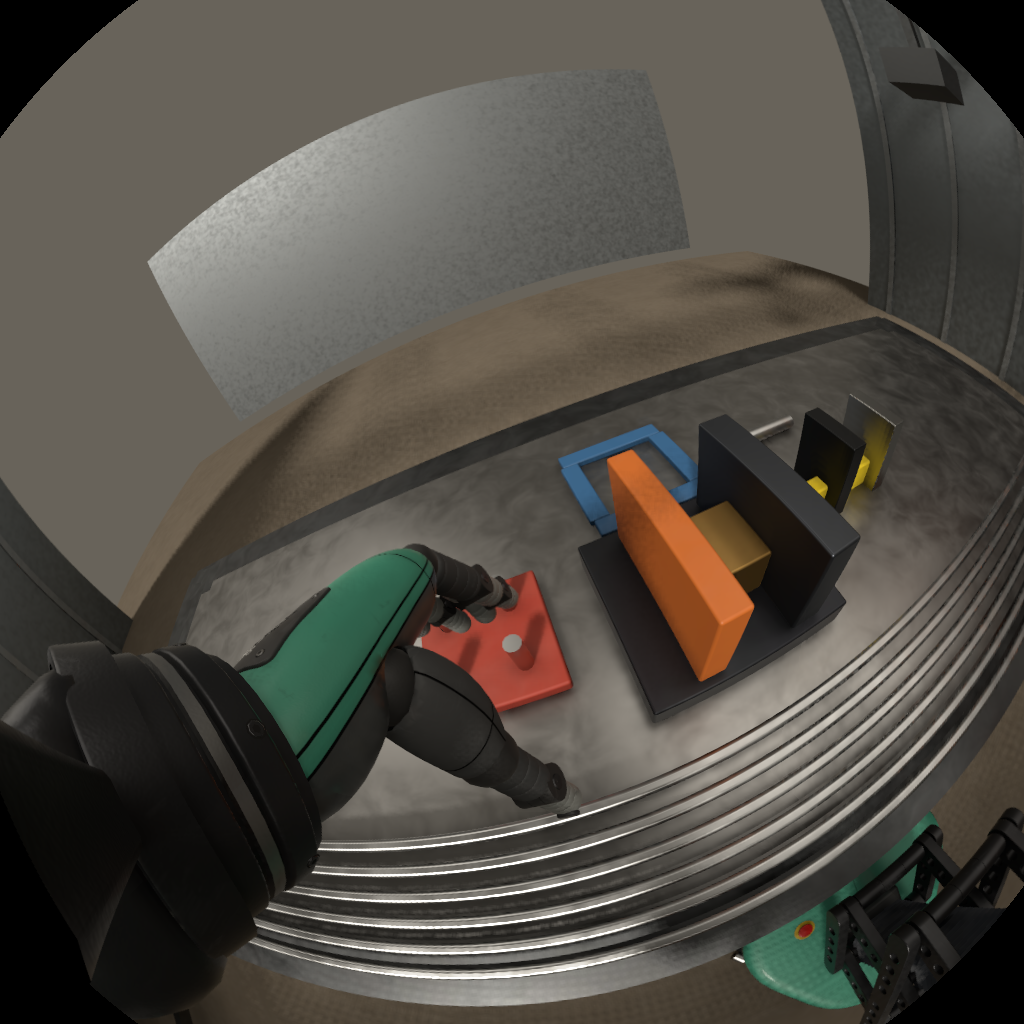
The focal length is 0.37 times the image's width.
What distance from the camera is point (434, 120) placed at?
333.4cm

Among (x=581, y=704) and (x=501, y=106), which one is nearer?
(x=581, y=704)

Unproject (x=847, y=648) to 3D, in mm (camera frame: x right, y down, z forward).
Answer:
(361, 147, 280)

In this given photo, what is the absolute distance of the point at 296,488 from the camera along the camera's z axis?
106.05 inches

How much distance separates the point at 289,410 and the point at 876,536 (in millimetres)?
5689

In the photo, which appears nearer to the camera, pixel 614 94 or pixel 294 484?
pixel 294 484

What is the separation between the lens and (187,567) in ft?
8.234

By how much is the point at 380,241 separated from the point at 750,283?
5051 mm

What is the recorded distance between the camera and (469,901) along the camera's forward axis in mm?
226

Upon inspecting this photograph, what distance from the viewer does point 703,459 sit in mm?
378

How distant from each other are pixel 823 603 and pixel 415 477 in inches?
27.60

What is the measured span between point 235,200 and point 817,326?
747.8 centimetres

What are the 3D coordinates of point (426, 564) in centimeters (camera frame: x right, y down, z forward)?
(-3.0, 1.8, 13.0)

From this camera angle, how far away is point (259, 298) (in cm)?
442.0

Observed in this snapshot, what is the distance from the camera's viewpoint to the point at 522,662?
36.5 cm

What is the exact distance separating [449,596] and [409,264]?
6.174 meters

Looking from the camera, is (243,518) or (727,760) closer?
(727,760)

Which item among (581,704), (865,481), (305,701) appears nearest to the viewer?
(305,701)

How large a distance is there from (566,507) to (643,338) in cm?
274.9

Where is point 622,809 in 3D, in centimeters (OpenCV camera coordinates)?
(10.1, 27.2, 26.5)

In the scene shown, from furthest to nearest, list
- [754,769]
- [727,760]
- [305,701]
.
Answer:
[727,760] > [754,769] > [305,701]

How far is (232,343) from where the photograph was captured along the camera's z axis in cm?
470.3

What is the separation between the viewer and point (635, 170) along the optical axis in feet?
14.012
